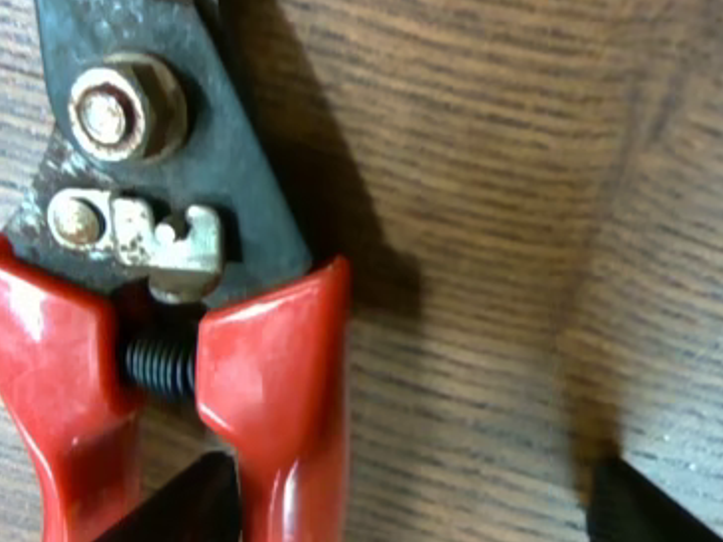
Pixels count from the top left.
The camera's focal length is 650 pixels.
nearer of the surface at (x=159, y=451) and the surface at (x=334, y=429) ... surface at (x=334, y=429)
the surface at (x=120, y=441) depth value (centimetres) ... 9.1
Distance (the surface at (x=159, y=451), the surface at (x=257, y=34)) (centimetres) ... 6.9
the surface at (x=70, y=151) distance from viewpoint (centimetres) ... 7.6
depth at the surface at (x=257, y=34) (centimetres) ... 7.8
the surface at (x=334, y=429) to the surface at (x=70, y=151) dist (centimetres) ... 4.5
